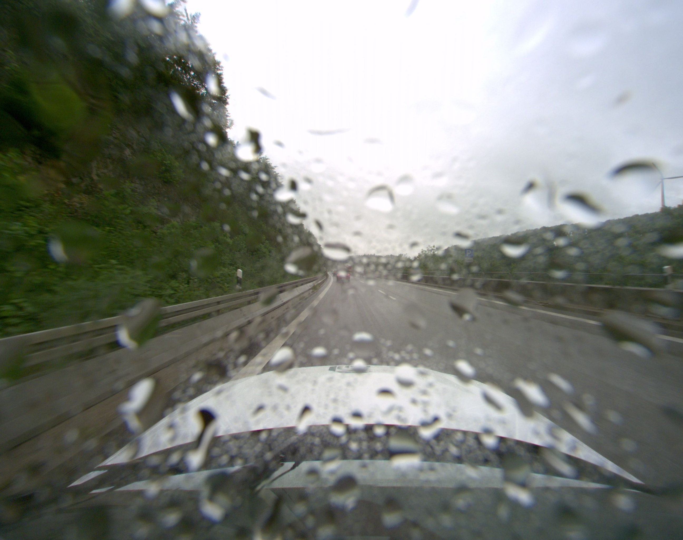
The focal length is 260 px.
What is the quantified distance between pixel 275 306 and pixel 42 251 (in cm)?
589

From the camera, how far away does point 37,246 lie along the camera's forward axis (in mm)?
4587

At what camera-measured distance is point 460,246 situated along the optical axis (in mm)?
17914

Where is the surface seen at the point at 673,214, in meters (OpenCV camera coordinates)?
(17.10, -2.79, 13.34)

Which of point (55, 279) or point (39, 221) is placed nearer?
point (55, 279)

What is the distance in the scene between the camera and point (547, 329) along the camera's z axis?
621 centimetres

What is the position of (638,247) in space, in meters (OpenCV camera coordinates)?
(16.60, -1.15, 14.53)

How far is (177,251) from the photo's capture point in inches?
353

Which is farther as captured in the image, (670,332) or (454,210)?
(454,210)

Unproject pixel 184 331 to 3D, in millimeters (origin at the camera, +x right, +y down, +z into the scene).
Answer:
(-2861, 1086, 4505)

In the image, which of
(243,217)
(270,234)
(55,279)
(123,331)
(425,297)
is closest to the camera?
(123,331)

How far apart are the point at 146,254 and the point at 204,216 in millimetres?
9593

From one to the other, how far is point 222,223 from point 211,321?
47.3ft

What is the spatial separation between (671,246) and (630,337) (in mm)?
13571

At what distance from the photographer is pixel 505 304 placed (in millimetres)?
10298

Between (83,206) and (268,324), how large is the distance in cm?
681

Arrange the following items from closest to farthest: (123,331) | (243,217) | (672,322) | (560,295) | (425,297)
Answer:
(123,331), (672,322), (560,295), (243,217), (425,297)

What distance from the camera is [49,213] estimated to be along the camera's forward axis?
251 inches

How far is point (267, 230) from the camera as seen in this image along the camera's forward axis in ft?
118

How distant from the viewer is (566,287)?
951 cm

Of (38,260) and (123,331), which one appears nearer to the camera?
(123,331)

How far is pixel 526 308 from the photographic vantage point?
369 inches

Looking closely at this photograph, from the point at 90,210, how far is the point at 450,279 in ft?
59.1
